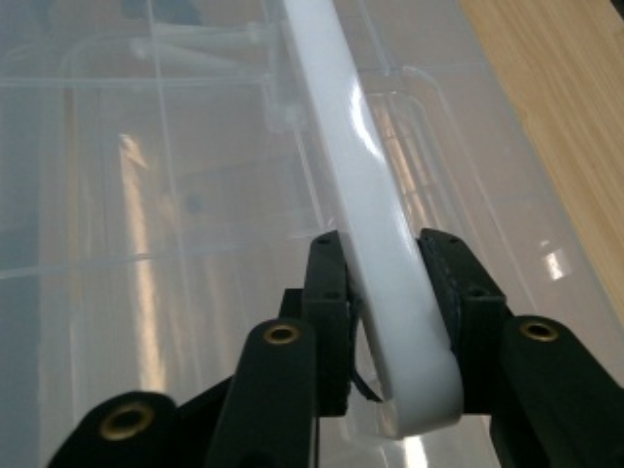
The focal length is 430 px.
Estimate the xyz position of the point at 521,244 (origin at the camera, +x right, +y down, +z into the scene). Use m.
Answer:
(0.172, 0.009, 0.335)

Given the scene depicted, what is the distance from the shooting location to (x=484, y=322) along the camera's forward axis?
0.072m

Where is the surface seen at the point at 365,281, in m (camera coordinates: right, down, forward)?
(0.011, 0.010, 0.085)

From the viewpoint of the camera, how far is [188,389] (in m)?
0.291

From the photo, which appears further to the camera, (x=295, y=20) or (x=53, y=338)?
(x=53, y=338)

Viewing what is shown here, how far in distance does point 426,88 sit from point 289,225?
0.192 metres

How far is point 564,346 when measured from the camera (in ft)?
0.206

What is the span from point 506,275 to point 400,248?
0.273 m

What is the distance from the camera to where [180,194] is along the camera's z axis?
34.9 centimetres

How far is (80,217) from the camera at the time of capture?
34.0 cm

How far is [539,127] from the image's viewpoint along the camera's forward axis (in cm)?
38.2

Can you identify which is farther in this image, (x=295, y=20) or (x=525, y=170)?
(x=525, y=170)

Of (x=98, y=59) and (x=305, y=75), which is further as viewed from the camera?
(x=98, y=59)

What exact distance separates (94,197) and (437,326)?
1.090 ft

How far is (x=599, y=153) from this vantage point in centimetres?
37.2

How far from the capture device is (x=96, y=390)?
0.291 metres

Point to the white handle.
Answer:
(365, 195)

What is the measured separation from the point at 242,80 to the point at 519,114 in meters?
0.262
